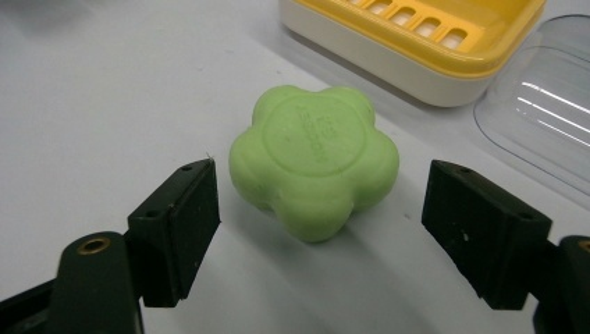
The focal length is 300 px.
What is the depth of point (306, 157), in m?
0.106
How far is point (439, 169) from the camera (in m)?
0.092
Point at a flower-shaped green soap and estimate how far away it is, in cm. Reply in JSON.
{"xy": [313, 160], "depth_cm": 10.5}
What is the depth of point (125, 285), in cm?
5.2
